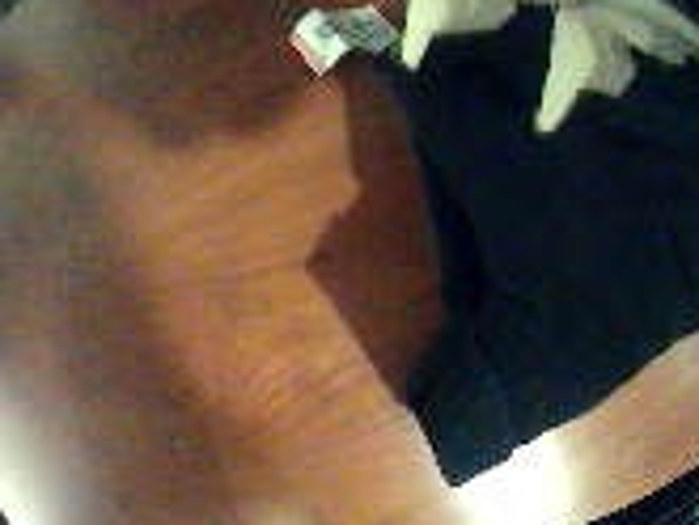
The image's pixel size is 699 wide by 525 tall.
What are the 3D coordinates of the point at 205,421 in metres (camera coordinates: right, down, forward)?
(-0.083, 0.089, 0.155)

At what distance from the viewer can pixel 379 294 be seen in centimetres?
15.7

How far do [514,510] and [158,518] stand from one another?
259mm

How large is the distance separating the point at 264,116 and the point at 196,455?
19.8 centimetres

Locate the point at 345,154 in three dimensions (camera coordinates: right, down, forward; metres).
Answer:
(-0.001, -0.052, 0.159)

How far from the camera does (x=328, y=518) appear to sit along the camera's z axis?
152mm

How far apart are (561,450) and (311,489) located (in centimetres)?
15.7

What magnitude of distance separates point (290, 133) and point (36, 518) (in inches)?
17.10

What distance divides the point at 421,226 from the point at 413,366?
0.068 m

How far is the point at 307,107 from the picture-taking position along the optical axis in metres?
0.160

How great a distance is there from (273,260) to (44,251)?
16.2 centimetres

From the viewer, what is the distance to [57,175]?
0.161m

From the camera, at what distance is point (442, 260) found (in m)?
0.154

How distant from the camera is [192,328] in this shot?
157mm

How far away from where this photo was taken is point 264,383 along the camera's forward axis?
156 millimetres

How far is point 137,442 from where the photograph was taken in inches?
6.08

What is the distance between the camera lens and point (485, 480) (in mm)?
153

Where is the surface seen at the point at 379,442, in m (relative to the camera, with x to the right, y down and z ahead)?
(0.020, 0.095, 0.154)
